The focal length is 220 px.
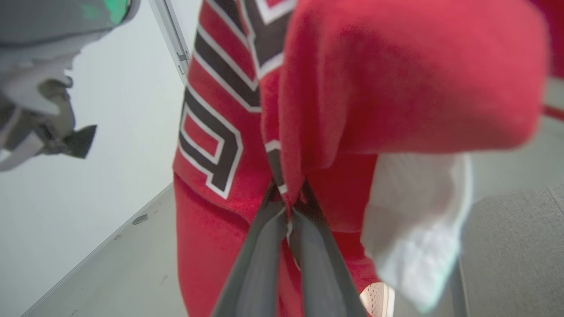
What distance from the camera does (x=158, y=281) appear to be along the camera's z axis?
0.61 metres

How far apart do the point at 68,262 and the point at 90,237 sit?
8.1 cm

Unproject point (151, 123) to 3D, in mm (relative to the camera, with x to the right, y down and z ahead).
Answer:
(-460, -123, 765)

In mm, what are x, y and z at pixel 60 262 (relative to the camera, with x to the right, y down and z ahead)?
(-631, 302, 591)

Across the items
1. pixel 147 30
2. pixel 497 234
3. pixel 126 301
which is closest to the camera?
pixel 497 234

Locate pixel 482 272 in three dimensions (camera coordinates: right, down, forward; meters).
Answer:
(0.300, 0.171, 0.306)

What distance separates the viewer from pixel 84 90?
23.09 inches

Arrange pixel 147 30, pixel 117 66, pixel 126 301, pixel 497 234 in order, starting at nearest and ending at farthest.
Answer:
pixel 497 234 < pixel 126 301 < pixel 117 66 < pixel 147 30

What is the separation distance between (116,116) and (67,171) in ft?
0.67

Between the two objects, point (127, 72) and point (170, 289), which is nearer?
point (170, 289)

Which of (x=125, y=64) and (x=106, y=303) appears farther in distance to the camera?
(x=125, y=64)

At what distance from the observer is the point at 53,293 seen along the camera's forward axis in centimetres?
63.2

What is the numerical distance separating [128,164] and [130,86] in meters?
0.26

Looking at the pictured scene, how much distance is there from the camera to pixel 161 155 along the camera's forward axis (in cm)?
81.3

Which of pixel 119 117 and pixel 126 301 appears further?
pixel 119 117

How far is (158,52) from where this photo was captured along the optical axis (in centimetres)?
75.6

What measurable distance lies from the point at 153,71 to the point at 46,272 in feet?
2.25

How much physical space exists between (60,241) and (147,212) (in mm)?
301

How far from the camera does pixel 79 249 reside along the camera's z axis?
2.049ft

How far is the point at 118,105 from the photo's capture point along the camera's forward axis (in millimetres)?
667

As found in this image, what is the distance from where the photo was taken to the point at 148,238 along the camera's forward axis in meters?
0.76

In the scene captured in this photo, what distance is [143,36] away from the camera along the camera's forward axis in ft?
2.31

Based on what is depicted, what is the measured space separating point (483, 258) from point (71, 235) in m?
0.96
